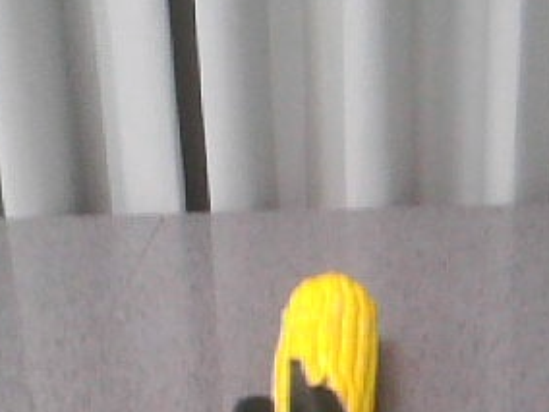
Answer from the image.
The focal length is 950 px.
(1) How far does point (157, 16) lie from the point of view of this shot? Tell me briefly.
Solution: Close to 75.1cm.
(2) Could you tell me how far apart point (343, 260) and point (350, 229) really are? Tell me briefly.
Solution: Estimated: 6.9cm.
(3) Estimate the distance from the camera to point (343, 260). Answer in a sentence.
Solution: The camera is 68.0cm from point (343, 260).
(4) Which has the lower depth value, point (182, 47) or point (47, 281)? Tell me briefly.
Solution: Point (47, 281), I think.
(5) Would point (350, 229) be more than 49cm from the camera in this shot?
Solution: Yes.
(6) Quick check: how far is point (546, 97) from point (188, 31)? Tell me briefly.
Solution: Best guess: 28.7cm.
